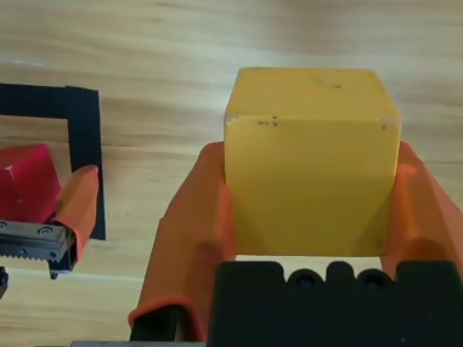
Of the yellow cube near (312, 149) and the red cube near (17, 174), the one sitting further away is the red cube.
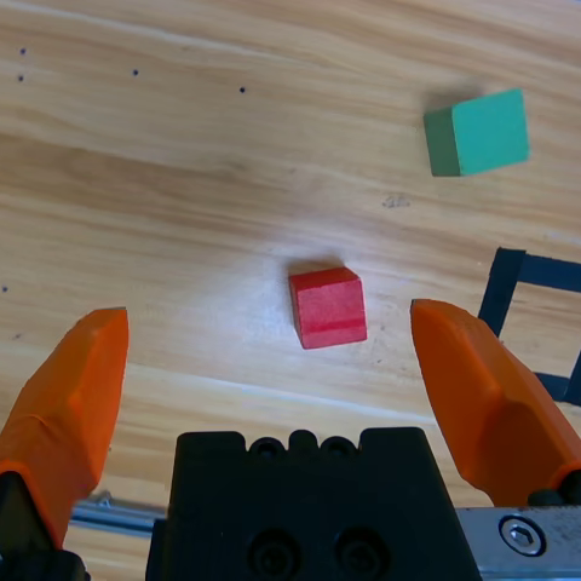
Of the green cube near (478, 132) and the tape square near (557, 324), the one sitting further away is the tape square.
